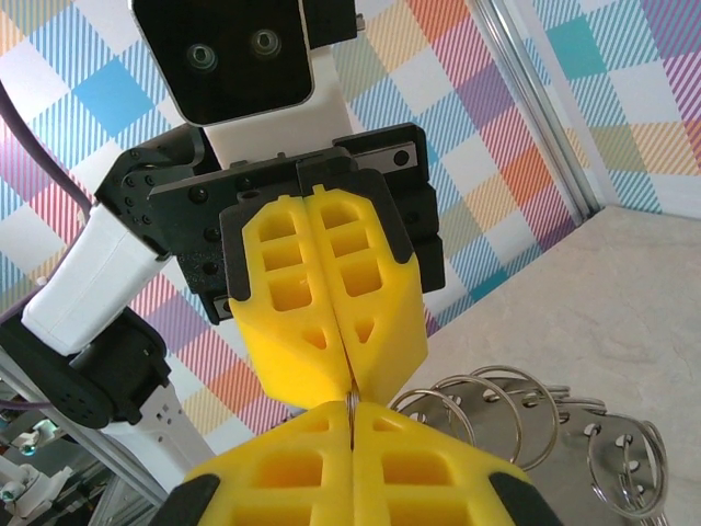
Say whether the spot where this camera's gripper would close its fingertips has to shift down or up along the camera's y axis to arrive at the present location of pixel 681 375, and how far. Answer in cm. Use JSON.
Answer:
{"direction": "down", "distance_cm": 8.6}

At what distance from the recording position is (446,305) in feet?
2.862

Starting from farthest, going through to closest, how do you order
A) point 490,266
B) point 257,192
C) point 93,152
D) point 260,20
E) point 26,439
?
point 26,439 → point 490,266 → point 93,152 → point 257,192 → point 260,20

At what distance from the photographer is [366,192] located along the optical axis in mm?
132

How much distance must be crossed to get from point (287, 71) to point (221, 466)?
0.107 m

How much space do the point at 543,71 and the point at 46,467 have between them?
1.589 meters

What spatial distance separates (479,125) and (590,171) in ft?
0.743

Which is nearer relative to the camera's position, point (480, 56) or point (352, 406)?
point (352, 406)

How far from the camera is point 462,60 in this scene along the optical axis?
2.470ft

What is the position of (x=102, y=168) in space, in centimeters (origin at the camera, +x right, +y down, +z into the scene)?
(-39.4, -15.6, 69.3)

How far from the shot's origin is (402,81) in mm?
744

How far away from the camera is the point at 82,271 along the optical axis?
1.007 ft

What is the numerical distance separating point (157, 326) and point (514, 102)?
76.9 cm

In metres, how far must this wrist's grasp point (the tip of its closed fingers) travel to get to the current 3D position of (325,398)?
0.010

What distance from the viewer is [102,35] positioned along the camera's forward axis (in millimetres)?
647

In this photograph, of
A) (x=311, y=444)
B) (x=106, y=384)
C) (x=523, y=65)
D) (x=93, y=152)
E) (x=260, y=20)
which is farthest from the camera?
(x=523, y=65)

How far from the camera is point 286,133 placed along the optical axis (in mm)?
151

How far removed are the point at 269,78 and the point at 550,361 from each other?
586 mm

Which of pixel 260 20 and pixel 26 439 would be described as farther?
pixel 26 439

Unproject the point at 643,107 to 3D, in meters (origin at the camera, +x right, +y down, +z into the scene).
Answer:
(0.421, -0.221, 0.601)

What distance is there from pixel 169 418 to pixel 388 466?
0.438 meters

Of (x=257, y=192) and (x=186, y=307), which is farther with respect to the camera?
(x=186, y=307)

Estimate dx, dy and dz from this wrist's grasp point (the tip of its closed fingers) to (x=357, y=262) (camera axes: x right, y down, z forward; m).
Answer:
(0.002, -0.036, 0.021)

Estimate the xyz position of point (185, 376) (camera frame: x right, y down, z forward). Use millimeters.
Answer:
(-302, 211, 810)

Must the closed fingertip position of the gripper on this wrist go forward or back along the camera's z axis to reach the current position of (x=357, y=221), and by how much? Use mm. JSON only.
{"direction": "forward", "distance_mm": 31}

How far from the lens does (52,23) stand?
0.632 meters

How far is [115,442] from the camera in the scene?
70.9 centimetres
